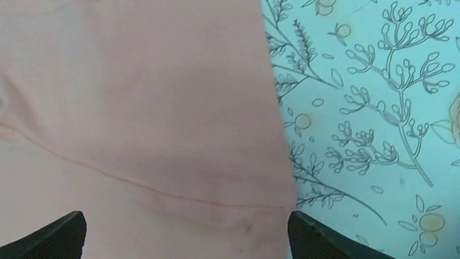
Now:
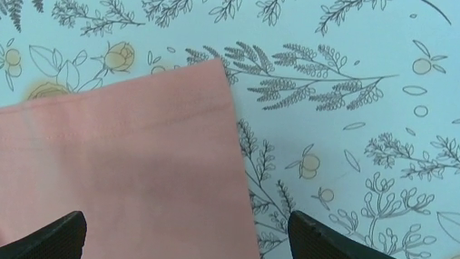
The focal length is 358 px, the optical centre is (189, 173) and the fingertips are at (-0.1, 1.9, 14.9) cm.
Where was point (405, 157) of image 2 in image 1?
out of view
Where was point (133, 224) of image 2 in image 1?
[154, 77]
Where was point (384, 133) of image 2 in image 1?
out of view
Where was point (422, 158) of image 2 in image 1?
out of view
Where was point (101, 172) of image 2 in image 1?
[123, 25]
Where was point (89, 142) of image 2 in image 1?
out of view
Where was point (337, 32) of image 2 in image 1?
out of view
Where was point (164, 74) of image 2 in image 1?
out of view
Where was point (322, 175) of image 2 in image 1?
[339, 11]
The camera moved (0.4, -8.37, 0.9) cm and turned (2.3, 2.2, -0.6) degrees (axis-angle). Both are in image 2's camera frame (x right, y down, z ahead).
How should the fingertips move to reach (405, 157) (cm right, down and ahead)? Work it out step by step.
Match in image 1: out of view, so can't triangulate
Estimated depth ≈ 18.7 cm
Right of the camera = (x - centre x) × depth / focal length = (405 - 189) × 18.7 / 358 = 11.3 cm
Down from the camera = (y - centre y) × depth / focal length = (157 - 173) × 18.7 / 358 = -0.8 cm
Offset = (right, down, depth) - fingertips = (11.3, -0.8, 18.7) - (-0.1, 1.9, 14.9) = (11.4, -2.7, 3.8) cm
Is that point where the fingertips would close? no
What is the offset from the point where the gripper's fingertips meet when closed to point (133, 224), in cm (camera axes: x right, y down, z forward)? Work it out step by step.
Match in image 1: (154, 77)
Lens distortion: small
Without the rotation = (154, 77) rotated by (-2.3, -2.2, 0.6) degrees = (141, 91)
Shift in y = 91 - 224 = -133 px
Pixels from centre = 91 - 173 = -82 px
Depth = (focal length × move down - pixels from centre × move ahead) / shift = (358 × (-8.37) - (-82) × 0.9) / (-133) = (-2996.46 - (-73.8)) / (-133) = -2922.66 / (-133) = 22.0 cm
Right of the camera = (x - centre x) × depth / focal length = (133 - 189) × 22.0 / 358 = -3.4 cm
Down from the camera = (y - centre y) × depth / focal length = (224 - 173) × 22.0 / 358 = 3.1 cm
Offset = (right, down, depth) - fingertips = (-3.4, 3.1, 22.0) - (-0.1, 1.9, 14.9) = (-3.3, 1.2, 7.1) cm
Is that point where the fingertips would close? no
